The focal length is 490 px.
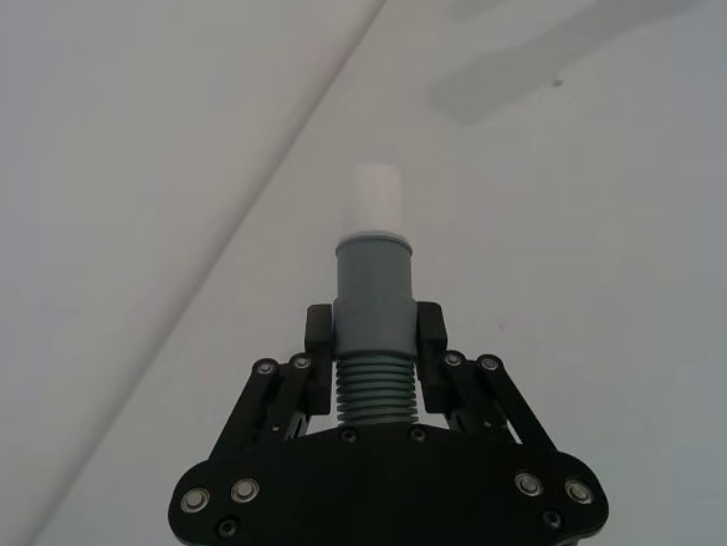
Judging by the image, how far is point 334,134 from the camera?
330 millimetres

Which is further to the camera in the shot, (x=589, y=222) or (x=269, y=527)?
(x=589, y=222)

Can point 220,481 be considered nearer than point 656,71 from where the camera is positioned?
Yes

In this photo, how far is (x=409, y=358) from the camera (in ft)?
0.52

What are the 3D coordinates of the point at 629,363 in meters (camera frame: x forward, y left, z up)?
(0.205, -0.111, -0.038)

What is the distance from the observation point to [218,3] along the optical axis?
0.937ft

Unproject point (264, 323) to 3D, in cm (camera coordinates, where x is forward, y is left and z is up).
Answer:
(27.5, 5.6, -2.9)

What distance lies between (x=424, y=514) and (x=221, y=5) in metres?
0.30

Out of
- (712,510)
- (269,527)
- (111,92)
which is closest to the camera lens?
(269,527)

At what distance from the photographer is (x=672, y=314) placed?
207mm

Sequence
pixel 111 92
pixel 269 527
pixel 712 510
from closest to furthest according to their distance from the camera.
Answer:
pixel 269 527 < pixel 712 510 < pixel 111 92

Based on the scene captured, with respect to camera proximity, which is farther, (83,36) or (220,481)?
(83,36)

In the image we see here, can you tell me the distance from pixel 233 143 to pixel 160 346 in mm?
141

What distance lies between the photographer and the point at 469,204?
10.45 inches

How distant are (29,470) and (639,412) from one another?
31.4cm

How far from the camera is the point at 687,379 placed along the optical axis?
0.20m

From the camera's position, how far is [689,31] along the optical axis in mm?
265

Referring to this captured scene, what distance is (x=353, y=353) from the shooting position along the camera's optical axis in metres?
0.15

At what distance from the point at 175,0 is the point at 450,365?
24.7 cm

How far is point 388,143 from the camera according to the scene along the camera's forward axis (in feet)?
1.01

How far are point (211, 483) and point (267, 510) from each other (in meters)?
0.01

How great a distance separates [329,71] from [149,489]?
30.5 cm

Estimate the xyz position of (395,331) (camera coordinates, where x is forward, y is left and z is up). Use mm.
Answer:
(156, -10, -19)
